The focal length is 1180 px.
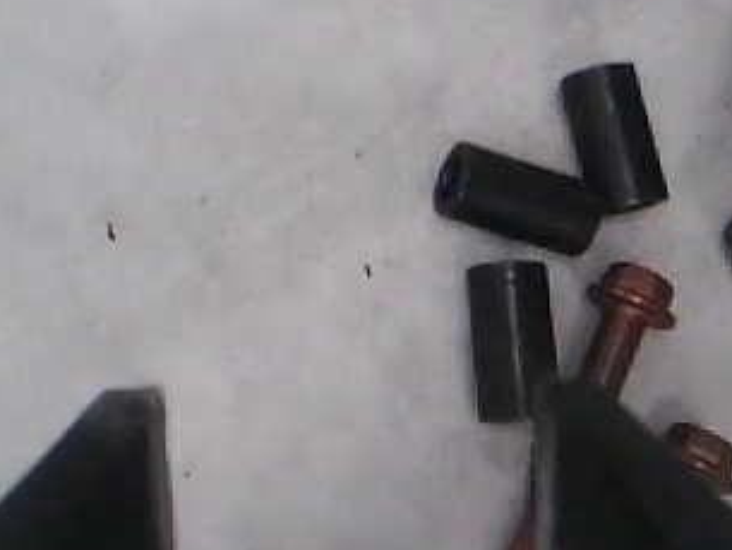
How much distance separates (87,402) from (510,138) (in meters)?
0.112

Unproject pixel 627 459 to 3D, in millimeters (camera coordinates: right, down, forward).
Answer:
(21, 15, 100)

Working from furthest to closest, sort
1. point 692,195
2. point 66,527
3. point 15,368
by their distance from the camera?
1. point 692,195
2. point 15,368
3. point 66,527

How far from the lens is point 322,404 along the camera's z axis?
0.825 ft

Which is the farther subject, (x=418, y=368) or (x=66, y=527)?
(x=418, y=368)

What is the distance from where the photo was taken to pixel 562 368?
10.70 inches

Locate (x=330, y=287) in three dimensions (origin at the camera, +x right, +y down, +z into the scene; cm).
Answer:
(-0.8, 0.3, 25.6)

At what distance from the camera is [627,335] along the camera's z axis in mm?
269

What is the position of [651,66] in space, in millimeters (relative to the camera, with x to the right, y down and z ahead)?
(71, -52, 292)

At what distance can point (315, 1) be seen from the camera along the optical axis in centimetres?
26.5

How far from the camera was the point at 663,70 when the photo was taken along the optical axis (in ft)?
0.960

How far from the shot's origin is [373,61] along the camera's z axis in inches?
10.53

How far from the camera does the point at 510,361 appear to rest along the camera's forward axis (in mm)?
255

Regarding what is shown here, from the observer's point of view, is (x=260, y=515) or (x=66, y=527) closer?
(x=66, y=527)

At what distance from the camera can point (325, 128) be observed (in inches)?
10.28

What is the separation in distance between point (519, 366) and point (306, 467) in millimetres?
49

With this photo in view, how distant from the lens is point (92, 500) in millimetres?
94

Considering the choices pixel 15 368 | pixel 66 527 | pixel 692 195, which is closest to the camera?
pixel 66 527

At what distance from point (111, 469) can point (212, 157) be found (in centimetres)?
15.9

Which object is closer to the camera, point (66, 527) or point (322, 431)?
point (66, 527)

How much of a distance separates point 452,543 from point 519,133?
93 millimetres

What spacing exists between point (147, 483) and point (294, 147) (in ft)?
0.518

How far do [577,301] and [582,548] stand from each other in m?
0.175
